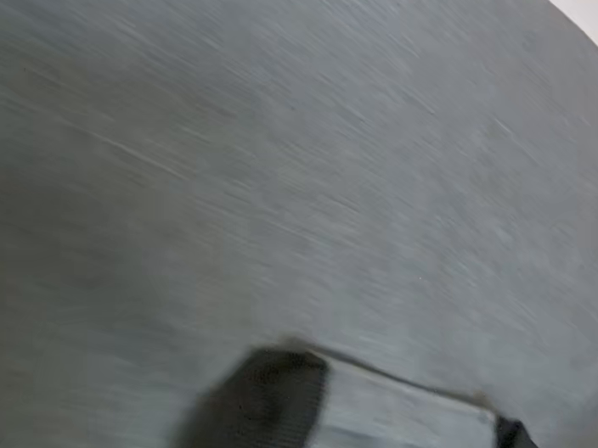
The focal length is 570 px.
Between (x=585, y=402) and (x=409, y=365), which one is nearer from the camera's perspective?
(x=409, y=365)

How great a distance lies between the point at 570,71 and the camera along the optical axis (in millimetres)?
335

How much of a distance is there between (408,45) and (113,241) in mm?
140

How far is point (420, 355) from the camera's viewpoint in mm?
220

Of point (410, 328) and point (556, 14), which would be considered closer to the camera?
point (410, 328)

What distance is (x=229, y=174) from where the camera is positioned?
186mm

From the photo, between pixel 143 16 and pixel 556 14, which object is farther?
pixel 556 14

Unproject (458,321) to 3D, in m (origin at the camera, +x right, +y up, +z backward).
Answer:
(0.068, -0.039, -0.235)

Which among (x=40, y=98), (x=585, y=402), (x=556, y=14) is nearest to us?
(x=40, y=98)

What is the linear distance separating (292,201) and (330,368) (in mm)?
53

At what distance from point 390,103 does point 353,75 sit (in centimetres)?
2.0

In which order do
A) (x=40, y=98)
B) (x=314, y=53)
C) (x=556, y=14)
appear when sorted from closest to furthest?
(x=40, y=98), (x=314, y=53), (x=556, y=14)

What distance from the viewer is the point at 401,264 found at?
0.720 ft

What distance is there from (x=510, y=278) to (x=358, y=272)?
0.309ft

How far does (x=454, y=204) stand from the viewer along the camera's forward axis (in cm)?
24.3

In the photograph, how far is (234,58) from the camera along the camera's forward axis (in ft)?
0.624

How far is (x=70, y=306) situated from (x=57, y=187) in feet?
0.095

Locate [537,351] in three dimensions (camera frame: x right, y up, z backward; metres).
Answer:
(0.117, -0.059, -0.264)

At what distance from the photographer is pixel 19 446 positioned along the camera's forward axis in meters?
0.164

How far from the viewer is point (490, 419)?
0.764 feet

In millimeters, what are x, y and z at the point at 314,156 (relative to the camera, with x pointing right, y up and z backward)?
(7, 22, -203)

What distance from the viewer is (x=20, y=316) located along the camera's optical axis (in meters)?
0.164

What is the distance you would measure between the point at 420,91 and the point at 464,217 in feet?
0.184
